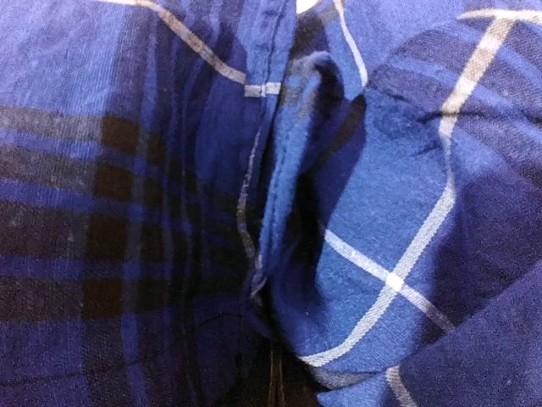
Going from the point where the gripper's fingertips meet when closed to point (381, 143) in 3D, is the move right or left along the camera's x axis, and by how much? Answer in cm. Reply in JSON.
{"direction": "right", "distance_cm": 3.2}

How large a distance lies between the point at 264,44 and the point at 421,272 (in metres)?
0.103

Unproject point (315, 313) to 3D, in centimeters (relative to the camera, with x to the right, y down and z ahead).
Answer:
(1.3, 3.3, 8.2)

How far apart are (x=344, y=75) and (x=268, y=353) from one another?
9.8 centimetres

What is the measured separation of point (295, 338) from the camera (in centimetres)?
8.1

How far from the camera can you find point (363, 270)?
3.00 inches

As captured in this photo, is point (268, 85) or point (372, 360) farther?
point (268, 85)

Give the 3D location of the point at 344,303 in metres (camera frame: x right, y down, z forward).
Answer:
(0.021, 0.029, 0.078)

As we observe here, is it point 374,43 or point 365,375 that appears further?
point 374,43

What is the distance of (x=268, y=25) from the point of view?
10.9cm

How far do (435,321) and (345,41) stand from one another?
0.334 feet

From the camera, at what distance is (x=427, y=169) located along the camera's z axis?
0.073 meters

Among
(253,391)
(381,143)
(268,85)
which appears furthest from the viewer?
(268,85)

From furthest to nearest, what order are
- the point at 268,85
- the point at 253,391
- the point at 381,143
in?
1. the point at 268,85
2. the point at 381,143
3. the point at 253,391

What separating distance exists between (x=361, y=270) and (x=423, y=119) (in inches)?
1.90

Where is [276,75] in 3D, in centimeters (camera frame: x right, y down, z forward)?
(0.2, -5.0, 10.7)

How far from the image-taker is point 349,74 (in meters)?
0.096

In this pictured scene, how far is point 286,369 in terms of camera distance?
0.236 feet

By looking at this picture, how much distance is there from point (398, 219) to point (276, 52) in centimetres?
8.1

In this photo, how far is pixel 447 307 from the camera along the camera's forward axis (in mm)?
64

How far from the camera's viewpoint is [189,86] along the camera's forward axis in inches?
3.60

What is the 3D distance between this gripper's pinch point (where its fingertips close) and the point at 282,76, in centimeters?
10.3

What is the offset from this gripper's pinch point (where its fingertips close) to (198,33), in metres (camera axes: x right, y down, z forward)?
(-0.029, -0.117, 0.001)

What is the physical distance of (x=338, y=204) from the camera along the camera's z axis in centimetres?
8.5
